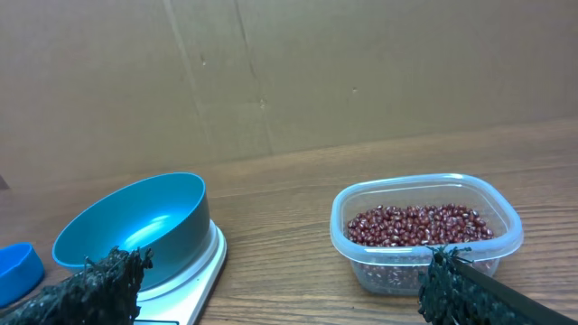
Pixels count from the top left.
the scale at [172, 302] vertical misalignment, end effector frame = down 0.190 m
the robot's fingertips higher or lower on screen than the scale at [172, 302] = higher
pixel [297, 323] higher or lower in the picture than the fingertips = lower
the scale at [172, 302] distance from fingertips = 0.267 m
